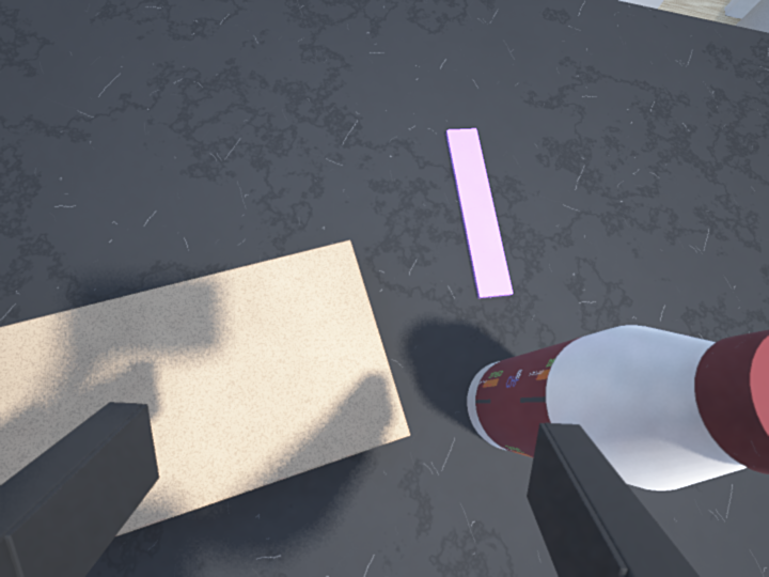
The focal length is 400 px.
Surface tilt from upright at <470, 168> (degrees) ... 90
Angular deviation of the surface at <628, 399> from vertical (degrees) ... 20
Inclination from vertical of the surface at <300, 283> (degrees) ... 90
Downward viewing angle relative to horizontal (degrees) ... 73
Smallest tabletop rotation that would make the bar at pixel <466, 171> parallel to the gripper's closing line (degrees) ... 80
